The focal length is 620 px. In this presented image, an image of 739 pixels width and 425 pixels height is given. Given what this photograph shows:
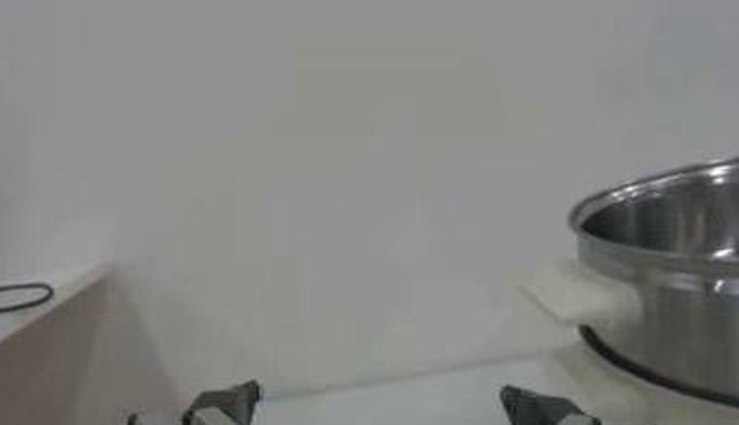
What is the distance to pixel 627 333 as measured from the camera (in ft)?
1.135

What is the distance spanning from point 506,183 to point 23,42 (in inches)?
22.33

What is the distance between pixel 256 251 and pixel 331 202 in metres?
0.105

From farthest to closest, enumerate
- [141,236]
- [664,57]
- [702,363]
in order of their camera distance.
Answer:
1. [141,236]
2. [664,57]
3. [702,363]

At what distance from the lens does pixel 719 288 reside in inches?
11.46

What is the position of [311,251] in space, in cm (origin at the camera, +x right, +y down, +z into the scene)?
(-6.8, 4.5, 70.7)

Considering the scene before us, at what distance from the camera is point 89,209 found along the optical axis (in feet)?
2.355

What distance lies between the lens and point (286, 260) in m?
0.710

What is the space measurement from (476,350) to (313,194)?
0.852 ft

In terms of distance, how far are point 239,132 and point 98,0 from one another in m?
0.213

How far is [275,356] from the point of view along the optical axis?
725 mm

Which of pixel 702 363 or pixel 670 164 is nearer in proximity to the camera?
pixel 702 363

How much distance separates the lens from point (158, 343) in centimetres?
73.2

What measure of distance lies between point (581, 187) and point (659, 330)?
1.231ft

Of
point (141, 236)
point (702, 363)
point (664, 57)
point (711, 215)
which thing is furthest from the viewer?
point (141, 236)

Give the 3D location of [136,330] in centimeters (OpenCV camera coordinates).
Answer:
(-28.2, 14.2, 73.2)

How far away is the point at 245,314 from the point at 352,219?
0.171m

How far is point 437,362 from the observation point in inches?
28.15

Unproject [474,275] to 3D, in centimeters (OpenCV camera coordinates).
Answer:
(11.8, 7.2, 70.0)

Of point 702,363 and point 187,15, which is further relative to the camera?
point 187,15

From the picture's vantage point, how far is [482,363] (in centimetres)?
71.1

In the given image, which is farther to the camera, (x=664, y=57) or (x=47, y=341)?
(x=47, y=341)

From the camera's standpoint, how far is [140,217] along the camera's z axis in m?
0.715
